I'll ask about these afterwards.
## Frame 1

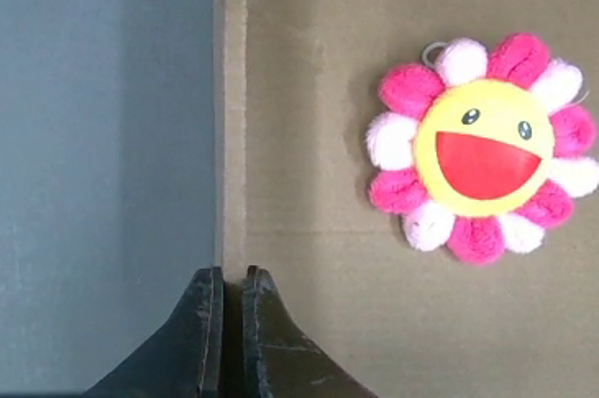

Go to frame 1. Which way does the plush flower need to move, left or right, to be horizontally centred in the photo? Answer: left
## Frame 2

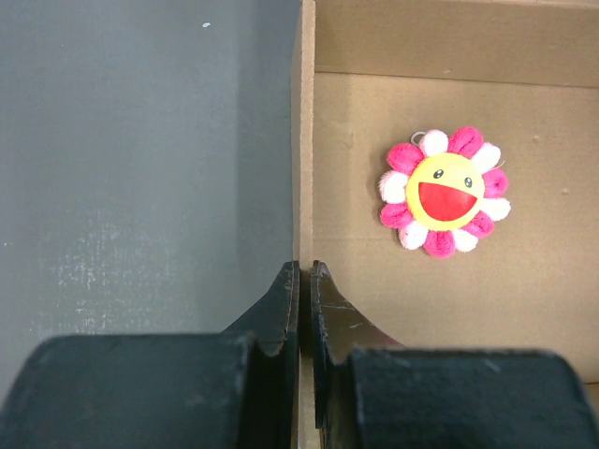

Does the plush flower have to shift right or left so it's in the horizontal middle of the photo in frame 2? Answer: left
